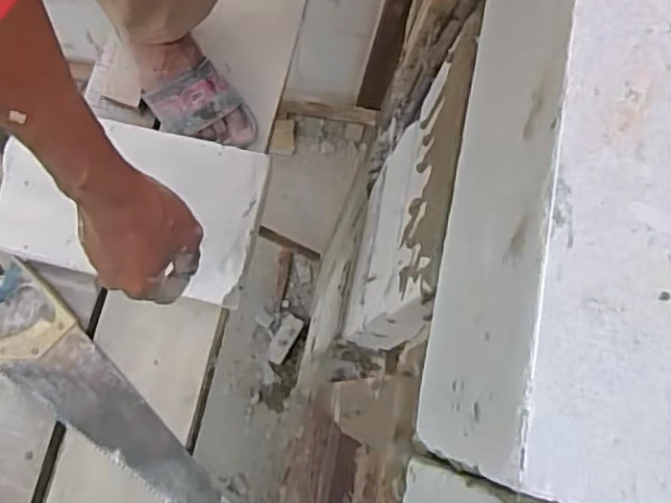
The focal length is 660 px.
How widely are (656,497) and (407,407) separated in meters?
0.21

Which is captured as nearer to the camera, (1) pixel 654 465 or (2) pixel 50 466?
(1) pixel 654 465

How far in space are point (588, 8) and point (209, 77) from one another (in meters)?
0.64

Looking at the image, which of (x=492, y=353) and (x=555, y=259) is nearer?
(x=555, y=259)

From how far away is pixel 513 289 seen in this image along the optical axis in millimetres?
306

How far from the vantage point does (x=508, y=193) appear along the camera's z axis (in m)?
0.35

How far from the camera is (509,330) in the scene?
0.988ft

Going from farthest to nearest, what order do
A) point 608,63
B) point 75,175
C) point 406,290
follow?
point 406,290
point 75,175
point 608,63

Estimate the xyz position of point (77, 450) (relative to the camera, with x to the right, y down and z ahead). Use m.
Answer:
(-0.338, 0.257, 0.863)

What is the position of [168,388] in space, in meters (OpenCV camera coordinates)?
(-0.219, 0.175, 0.864)

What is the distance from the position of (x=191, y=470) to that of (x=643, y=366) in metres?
0.69

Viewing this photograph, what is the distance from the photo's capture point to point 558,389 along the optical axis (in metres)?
0.27

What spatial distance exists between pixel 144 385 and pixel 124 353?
0.159 feet

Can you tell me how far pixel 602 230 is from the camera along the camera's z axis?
0.934 ft

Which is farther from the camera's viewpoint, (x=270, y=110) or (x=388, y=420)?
(x=270, y=110)

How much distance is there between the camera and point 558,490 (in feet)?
0.87

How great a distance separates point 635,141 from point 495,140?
11.6cm

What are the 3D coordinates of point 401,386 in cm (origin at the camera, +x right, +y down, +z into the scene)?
(4.2, 8.9, 46.9)

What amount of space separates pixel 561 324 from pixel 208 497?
2.239ft

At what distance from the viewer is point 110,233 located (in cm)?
48.6

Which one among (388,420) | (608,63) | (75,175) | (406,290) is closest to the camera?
(608,63)

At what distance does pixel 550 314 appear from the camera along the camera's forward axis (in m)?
0.27

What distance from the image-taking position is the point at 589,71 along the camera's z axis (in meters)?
0.29
